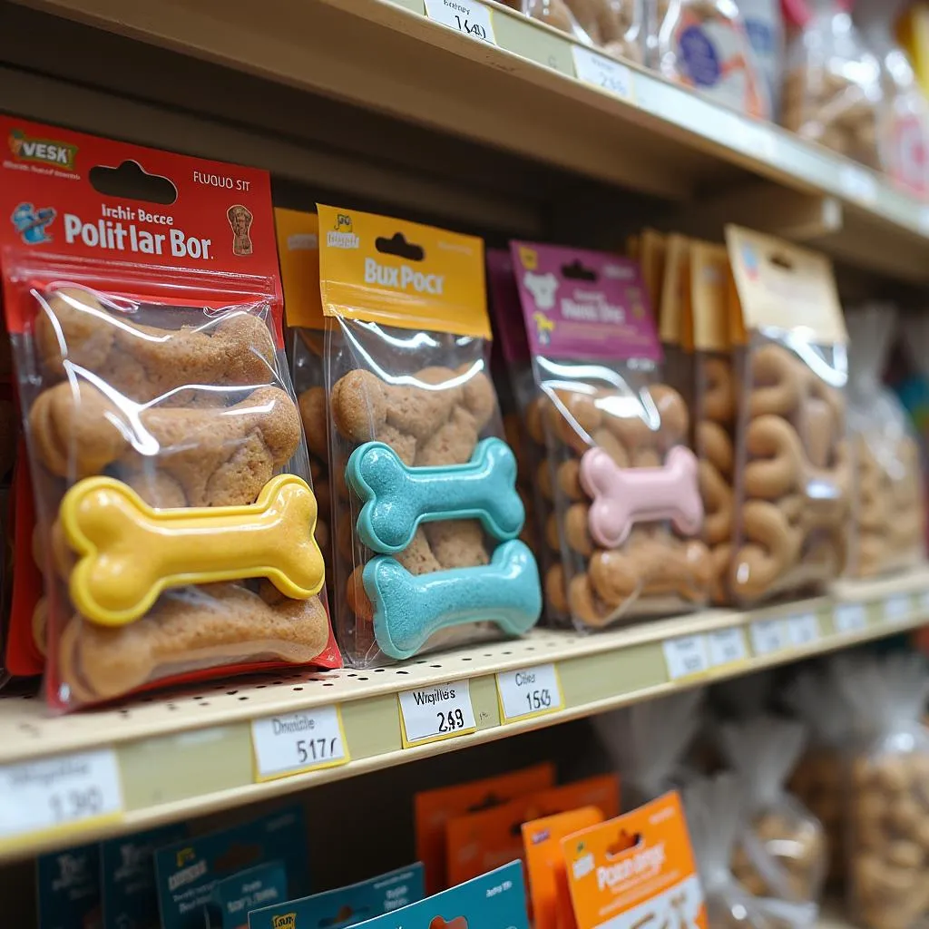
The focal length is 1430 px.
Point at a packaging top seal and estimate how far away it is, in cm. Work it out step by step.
Position in the image: (402, 273)
Opposite edges: (320, 247), (486, 303)
Apparent span = √((486 - 320)² + (303 - 247)²) = 175 px
True span ≈ 10.8 cm
Depth = focal length · true span / apparent span = 1430 · 10.8 / 175 = 88.3 cm
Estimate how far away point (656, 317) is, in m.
1.049
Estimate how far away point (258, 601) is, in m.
0.741
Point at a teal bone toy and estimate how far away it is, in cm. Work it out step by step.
Position in the image: (452, 597)
Opposite edges: (376, 611), (539, 584)
Apparent span = √((539 - 376)² + (611 - 584)²) = 165 px
True span ≈ 9.5 cm
Depth = focal length · true span / apparent span = 1430 · 9.5 / 165 = 82.3 cm
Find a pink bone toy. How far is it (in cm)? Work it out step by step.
Position in the image: (640, 494)
Opposite edges: (588, 495), (699, 491)
Apparent span = √((699 - 588)² + (495 - 491)²) = 111 px
True span ≈ 7.2 cm
Depth = focal length · true span / apparent span = 1430 · 7.2 / 111 = 92.8 cm
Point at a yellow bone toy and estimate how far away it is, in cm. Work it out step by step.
Position in the image: (185, 546)
Opposite edges: (77, 552), (311, 537)
Apparent span = √((311 - 77)² + (552 - 537)²) = 234 px
True span ≈ 11.6 cm
Depth = focal length · true span / apparent span = 1430 · 11.6 / 234 = 70.9 cm
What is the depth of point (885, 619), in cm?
109.0
